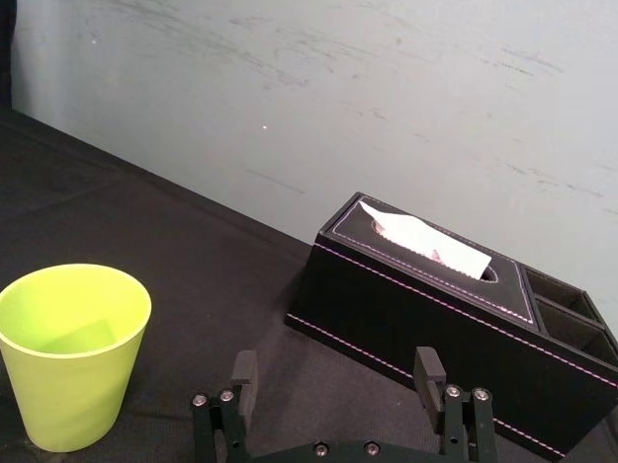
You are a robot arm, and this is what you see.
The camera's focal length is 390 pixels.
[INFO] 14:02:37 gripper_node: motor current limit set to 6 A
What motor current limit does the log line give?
6 A
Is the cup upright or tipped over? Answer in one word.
Upright
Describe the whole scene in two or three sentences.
A bright yellow-green cup stands on the left of a surface covered in dark cloth, and a black tissue box with light stitching sits on the right with a white tissue poking out. Behind them is a plain grey wall with some scuff marks. The two dark fingers of a gripper reach in from the bottom edge.
What is the distance between pixel x=186, y=179 and the black leather tissue box @ x=457, y=315, measured point to point? Roughly is fine.
About 68 cm
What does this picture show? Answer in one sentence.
A gripper's open fingers are in front of a yellow-green cup and a black tissue box on a dark cloth, with a grey wall behind.
